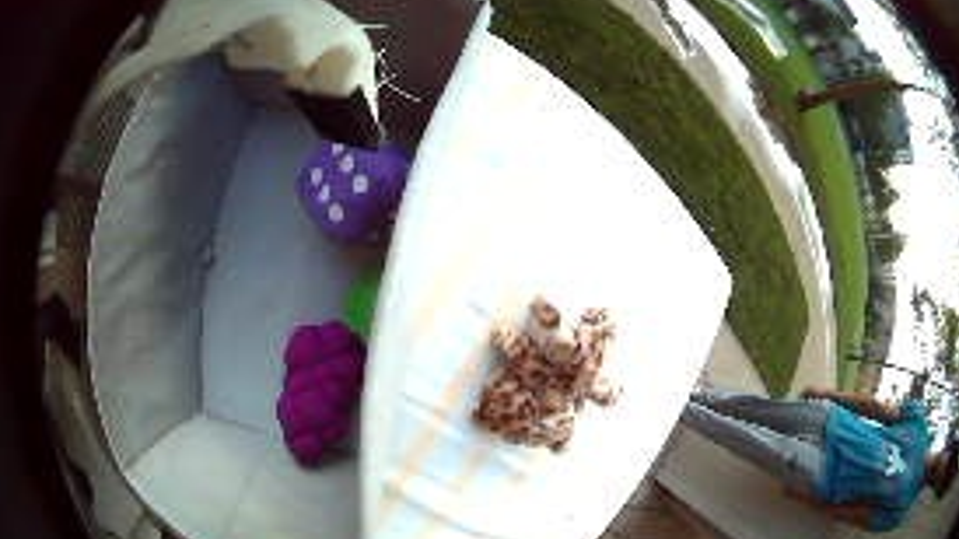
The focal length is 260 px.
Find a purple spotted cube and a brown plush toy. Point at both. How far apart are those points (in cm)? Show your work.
Purple spotted cube: pixel (348, 187), depth ≈ 13.1 cm
Brown plush toy: pixel (530, 400), depth ≈ 21.1 cm
Difference in the image plane ≈ 18.5 cm
Depth difference = 21.1 - 13.1 = 8.0 cm
Total distance = sqrt(difference in the image plane^2 + depth difference^2) = sqrt(18.5^2 + 8.0^2) = 20.2 cm
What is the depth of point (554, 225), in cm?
27.2
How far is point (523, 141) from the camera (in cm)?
25.3
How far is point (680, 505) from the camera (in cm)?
137.4
